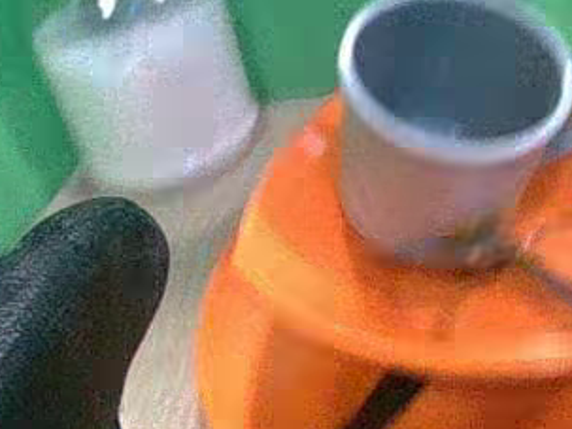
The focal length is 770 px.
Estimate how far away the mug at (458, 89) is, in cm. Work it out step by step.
True size ≈ 10.3 cm
Edges: (341, 201), (539, 12)
Size in the image = √((539 − 341)² + (201 − 12)²) = 274 px
Distance = focal length × true size ÷ size in the image = 770 × 10.3 ÷ 274 = 28.9 cm
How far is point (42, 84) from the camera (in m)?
0.432
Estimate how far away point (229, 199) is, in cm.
40.8
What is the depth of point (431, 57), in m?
0.307
